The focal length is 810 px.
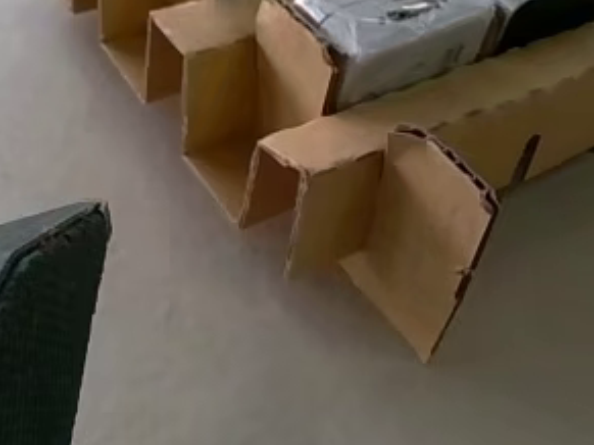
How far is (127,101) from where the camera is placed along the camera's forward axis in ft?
0.698

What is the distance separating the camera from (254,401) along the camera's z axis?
0.523ft

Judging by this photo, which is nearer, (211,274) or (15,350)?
(15,350)

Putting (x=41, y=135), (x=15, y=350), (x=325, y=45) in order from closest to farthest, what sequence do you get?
(x=15, y=350) < (x=325, y=45) < (x=41, y=135)

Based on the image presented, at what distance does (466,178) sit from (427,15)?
0.048m

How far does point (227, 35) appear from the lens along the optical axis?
17.6 centimetres

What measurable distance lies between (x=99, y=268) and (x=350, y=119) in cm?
7.9

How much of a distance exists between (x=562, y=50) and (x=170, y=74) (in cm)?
9.5

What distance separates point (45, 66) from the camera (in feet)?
0.708

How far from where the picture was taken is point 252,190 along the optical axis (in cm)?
16.9

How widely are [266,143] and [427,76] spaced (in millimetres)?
44

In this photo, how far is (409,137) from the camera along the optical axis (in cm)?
15.4

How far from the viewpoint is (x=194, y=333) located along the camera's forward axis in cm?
16.8

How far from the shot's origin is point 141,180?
19.4cm

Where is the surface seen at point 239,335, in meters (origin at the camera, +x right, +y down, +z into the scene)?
(-0.012, 0.023, 0.170)

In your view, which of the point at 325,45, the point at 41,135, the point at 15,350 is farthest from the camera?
the point at 41,135

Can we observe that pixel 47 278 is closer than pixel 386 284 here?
Yes

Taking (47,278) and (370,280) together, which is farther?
(370,280)

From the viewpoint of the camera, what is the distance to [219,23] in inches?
7.04

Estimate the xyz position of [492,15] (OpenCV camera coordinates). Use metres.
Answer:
(0.044, -0.047, 0.181)

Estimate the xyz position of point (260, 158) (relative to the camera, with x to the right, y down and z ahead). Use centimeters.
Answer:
(-0.7, -1.3, 16.2)

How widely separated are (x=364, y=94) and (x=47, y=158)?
0.256 ft
